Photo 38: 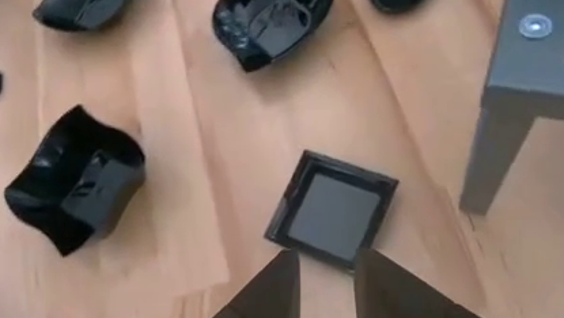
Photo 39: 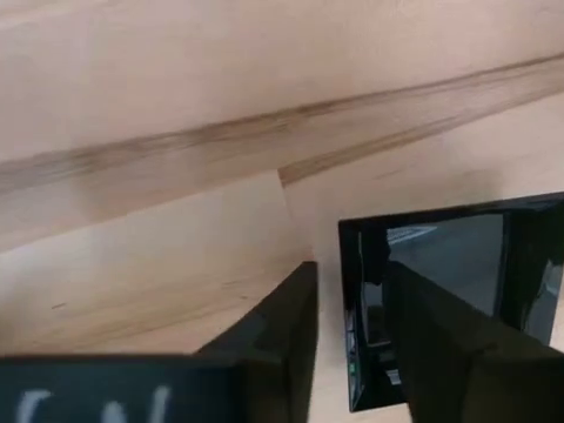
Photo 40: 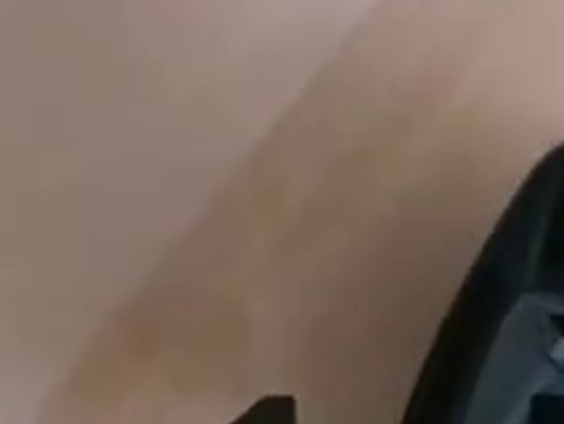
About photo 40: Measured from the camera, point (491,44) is 11.5 cm away.
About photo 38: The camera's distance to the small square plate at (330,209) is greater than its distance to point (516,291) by 4.1 cm.
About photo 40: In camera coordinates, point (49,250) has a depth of 10.8 cm.
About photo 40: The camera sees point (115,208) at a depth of 10.9 cm.
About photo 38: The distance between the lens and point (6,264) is 32.8 cm.
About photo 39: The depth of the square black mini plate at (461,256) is 10.6 cm.
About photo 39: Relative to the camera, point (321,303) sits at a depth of 11.5 cm.
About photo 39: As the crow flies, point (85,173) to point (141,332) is 4.9 cm.
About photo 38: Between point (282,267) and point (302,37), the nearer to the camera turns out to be point (282,267).
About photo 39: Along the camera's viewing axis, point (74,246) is 10.4 cm out.
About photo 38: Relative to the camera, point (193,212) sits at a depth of 30.3 cm.
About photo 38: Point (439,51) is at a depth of 30.2 cm.
